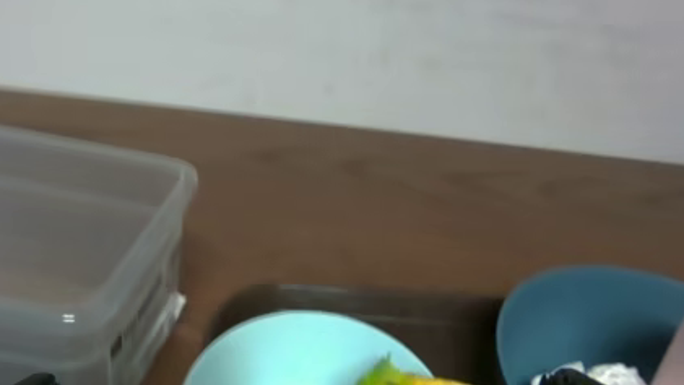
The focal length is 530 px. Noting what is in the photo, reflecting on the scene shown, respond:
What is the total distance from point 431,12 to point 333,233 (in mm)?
275

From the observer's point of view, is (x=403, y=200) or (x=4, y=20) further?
(x=4, y=20)

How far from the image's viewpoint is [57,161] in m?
0.295

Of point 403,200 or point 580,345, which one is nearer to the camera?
point 580,345

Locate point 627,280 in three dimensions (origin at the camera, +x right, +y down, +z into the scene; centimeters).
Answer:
(18.5, 5.7, 35.5)

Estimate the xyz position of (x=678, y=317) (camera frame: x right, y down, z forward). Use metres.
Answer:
(0.213, 0.080, 0.347)

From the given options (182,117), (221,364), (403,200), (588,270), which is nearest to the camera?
(221,364)

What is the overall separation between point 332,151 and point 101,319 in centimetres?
39.0

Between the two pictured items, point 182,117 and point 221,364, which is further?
point 182,117

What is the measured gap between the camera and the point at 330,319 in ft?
0.896

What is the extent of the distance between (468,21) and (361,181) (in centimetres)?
20.9

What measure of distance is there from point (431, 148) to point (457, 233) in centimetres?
16.7

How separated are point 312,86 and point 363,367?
1.283 ft

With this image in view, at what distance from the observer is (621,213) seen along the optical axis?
534 mm

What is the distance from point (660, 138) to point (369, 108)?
0.341 m

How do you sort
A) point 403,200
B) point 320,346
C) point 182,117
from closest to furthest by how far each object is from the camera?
point 320,346 < point 403,200 < point 182,117

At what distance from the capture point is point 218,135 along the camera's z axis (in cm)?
56.0

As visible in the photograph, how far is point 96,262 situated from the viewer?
32.6 cm

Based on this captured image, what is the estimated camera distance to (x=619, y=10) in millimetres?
571

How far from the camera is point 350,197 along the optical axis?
19.16 inches

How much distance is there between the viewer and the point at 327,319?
0.273 metres

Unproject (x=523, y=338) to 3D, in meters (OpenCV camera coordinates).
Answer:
(0.108, 0.088, 0.321)

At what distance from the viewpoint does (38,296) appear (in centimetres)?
31.7
